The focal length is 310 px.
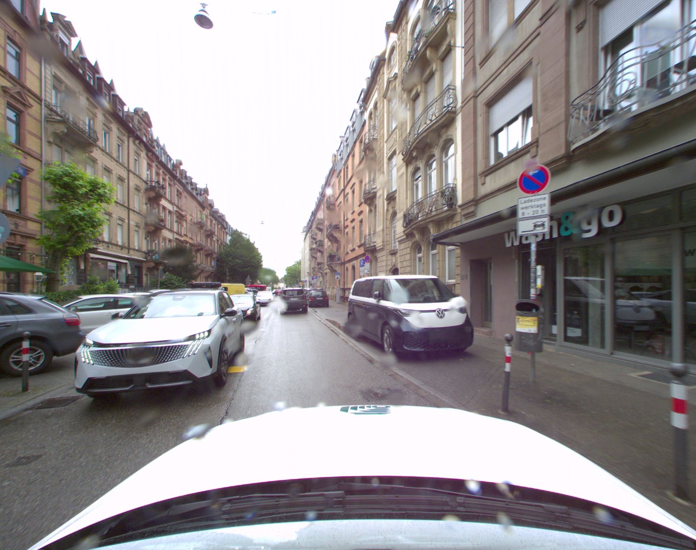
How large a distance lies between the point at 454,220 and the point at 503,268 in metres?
3.29

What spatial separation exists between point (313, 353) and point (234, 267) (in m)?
58.0

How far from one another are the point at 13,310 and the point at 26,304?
0.21 meters

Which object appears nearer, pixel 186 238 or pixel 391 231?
pixel 391 231

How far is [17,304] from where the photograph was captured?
613cm

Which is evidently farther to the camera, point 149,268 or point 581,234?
point 149,268

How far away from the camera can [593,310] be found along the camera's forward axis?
244 inches

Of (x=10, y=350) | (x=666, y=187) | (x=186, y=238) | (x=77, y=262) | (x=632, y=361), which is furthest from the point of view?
(x=186, y=238)

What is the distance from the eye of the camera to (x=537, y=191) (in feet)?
14.2

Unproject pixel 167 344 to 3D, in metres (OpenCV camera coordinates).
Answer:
(-2.50, 0.97, 4.38)

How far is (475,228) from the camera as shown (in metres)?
8.06

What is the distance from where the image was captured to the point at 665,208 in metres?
5.80

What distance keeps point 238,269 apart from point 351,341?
187 ft

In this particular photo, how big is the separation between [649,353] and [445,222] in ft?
24.1

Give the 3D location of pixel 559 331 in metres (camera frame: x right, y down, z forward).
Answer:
(4.71, 1.25, 6.61)

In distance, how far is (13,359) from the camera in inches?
208

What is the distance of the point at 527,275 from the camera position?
7.89 m

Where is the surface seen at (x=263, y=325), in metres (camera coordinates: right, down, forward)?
(-3.78, 2.28, 14.08)

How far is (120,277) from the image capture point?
93.9ft

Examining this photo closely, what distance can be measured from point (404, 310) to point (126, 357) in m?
4.78

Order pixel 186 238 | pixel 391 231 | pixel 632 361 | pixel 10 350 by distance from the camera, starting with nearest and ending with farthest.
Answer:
1. pixel 632 361
2. pixel 10 350
3. pixel 391 231
4. pixel 186 238

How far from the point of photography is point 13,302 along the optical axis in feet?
20.2

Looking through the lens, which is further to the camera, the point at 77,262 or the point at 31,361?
the point at 77,262
